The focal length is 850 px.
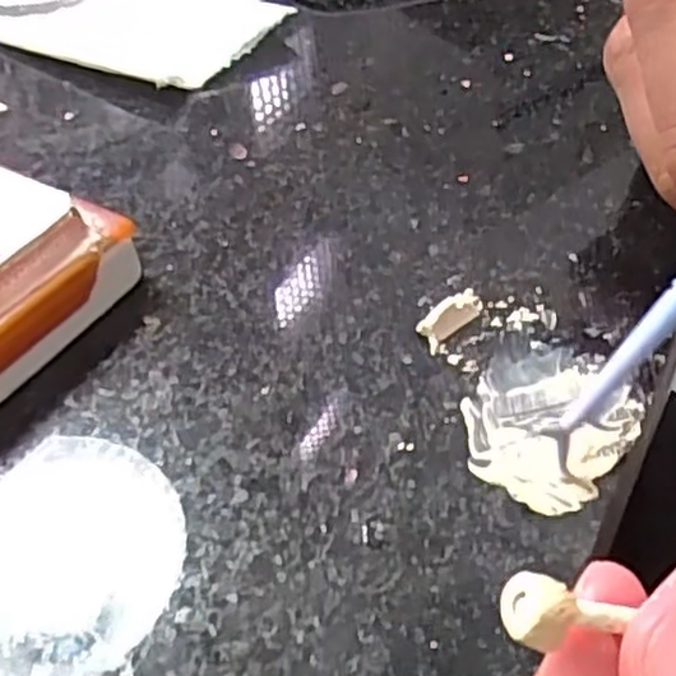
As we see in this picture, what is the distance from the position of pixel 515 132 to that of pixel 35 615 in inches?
5.48

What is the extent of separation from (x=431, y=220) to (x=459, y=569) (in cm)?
7.8

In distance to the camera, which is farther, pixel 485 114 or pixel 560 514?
pixel 485 114

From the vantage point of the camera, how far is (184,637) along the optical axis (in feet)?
0.415

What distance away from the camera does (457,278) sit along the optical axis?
0.550 feet

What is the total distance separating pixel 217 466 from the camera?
14.4cm

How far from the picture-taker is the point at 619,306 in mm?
160

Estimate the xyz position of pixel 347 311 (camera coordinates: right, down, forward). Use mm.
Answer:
(2, -5, 164)

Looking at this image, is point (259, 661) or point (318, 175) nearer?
point (259, 661)

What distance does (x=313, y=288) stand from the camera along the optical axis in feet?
0.551

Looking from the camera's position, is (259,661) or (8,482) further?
(8,482)

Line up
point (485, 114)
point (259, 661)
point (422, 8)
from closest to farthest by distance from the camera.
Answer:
1. point (259, 661)
2. point (485, 114)
3. point (422, 8)

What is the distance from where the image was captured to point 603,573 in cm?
10.8

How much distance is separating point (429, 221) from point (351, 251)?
19 millimetres

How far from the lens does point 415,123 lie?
20.3 cm

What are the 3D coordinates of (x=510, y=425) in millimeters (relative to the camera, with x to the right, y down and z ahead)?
(30, 15, 145)

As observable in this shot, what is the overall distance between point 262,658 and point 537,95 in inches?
5.81

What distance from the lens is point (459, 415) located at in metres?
0.147

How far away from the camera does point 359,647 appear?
0.404 ft

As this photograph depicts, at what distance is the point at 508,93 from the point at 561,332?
0.081m

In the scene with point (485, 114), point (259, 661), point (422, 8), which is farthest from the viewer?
point (422, 8)

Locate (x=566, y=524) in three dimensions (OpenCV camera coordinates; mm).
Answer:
(36, 29, 131)

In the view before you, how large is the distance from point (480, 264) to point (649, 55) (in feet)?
0.174
